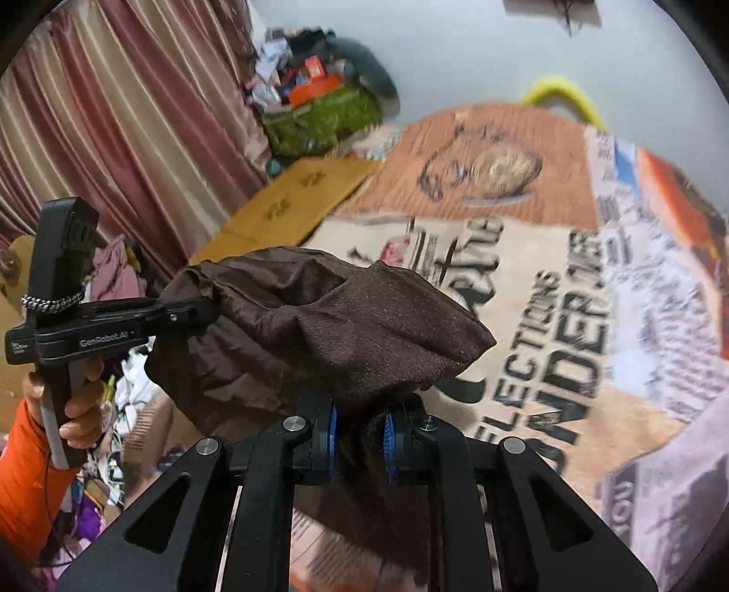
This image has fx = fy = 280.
| direct distance pixel (513, 87)–the brown garment @ (319, 328) (millimetres) | 1390 |
| direct distance pixel (146, 234)–pixel (285, 81) (millimetres) | 1144 |
| direct distance pixel (326, 247)–pixel (515, 267) (millimetres) | 267 |
